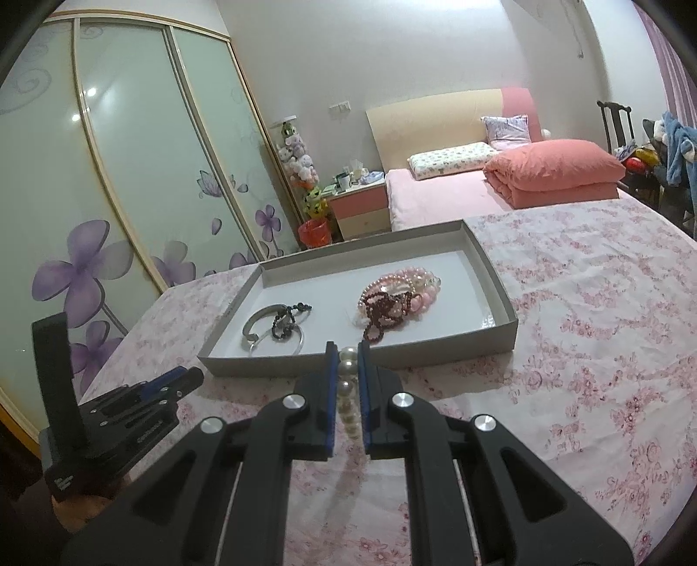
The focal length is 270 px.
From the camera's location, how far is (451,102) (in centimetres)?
167.8

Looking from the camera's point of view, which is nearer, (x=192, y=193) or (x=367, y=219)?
(x=192, y=193)

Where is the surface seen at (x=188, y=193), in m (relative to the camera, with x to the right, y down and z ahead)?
(-0.861, -0.495, 1.210)

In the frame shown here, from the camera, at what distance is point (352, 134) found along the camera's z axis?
2016 millimetres

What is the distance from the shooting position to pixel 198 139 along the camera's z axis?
128.4 cm

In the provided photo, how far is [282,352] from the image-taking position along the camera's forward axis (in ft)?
0.94

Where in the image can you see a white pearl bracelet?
(347, 392)

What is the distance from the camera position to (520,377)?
0.562 feet

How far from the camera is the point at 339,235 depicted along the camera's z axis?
7.571ft

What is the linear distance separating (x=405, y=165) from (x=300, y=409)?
2266 mm

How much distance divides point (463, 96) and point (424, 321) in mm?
2249

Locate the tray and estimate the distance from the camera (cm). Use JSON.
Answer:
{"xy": [501, 288], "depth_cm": 21.6}

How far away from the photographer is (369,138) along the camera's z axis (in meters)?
2.02

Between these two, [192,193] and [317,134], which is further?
[317,134]

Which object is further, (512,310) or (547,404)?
(512,310)

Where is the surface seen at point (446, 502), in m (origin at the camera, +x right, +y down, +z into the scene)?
(0.022, 0.048, 0.041)

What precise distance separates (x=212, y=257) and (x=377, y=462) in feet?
4.77

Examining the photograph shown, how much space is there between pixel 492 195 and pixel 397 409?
1436mm

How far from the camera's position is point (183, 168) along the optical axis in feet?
3.83
